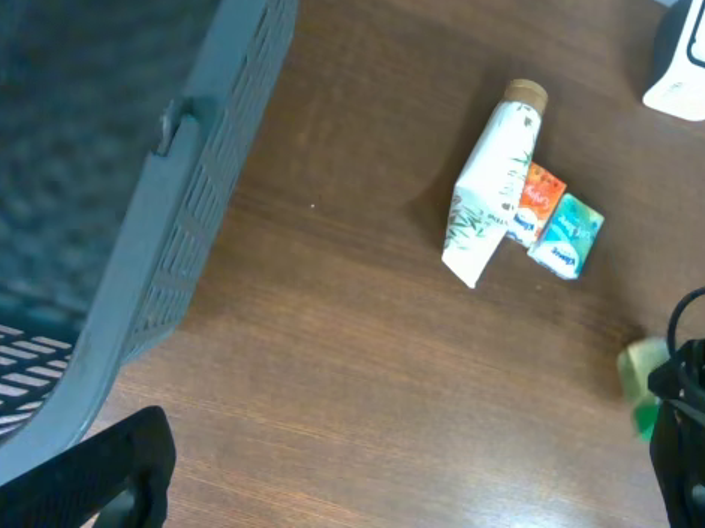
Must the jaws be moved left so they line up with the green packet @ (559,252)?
No
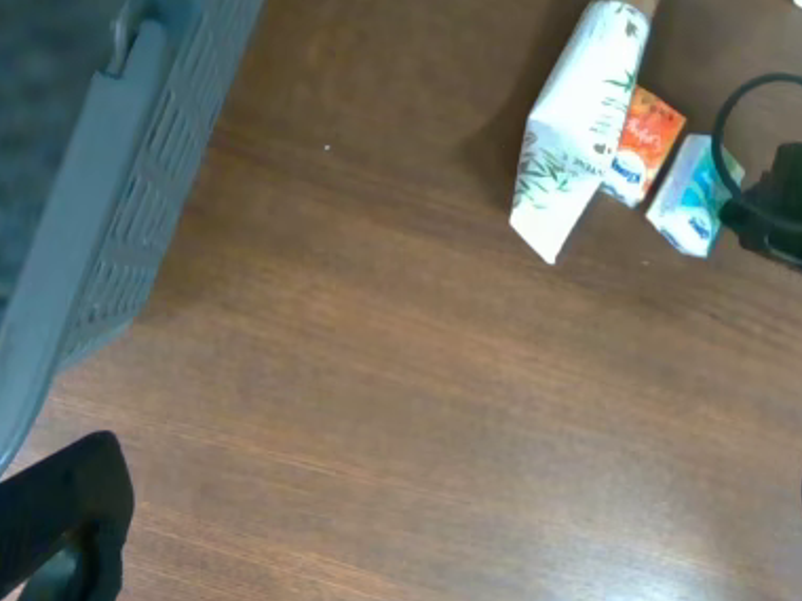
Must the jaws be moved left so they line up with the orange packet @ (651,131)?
No
